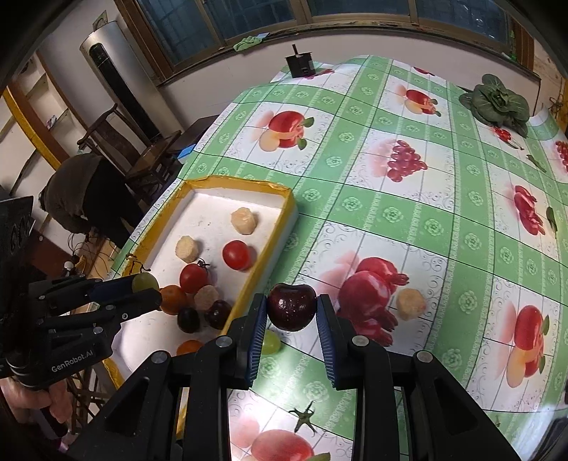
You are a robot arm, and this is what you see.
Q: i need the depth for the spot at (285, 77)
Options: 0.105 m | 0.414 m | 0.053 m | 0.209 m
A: 0.414 m
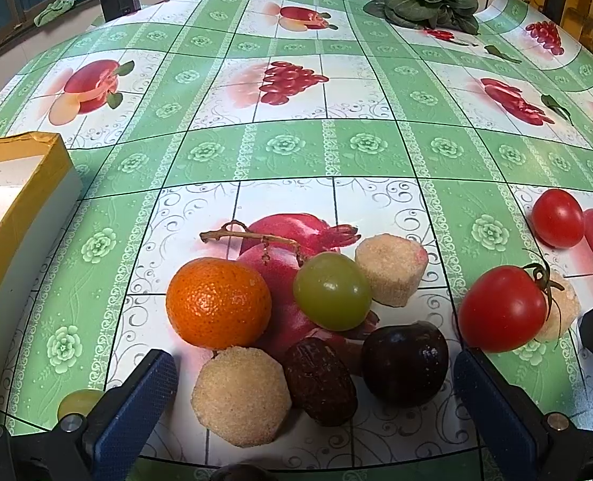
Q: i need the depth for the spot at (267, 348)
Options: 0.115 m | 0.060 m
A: 0.115 m
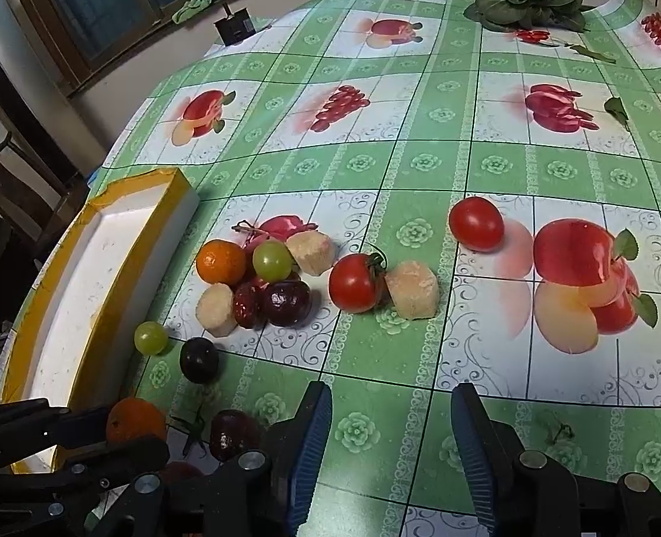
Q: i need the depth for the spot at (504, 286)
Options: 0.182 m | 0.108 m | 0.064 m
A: 0.182 m
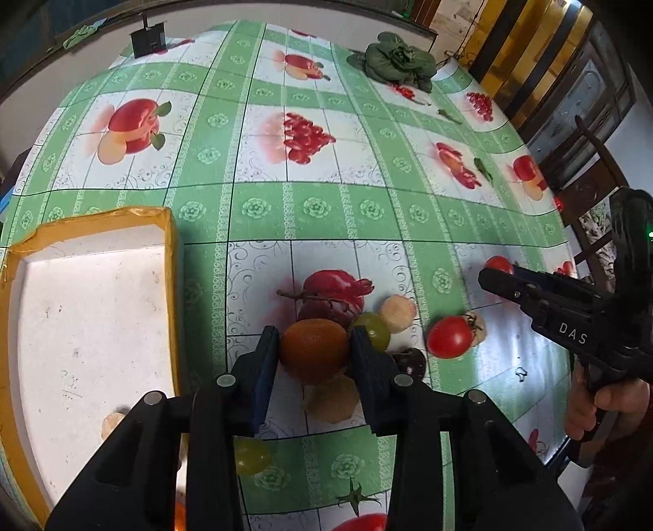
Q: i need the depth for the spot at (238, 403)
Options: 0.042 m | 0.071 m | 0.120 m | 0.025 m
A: 0.071 m
